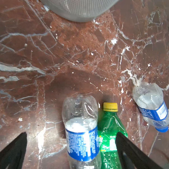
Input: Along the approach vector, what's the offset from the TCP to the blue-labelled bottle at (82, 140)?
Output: Around 3.0 centimetres to go.
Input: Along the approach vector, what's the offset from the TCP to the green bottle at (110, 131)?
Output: Around 7.3 centimetres to go.
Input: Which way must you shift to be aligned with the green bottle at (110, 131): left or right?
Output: I'd say right.
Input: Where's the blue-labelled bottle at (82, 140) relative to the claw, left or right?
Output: Hmm, right.
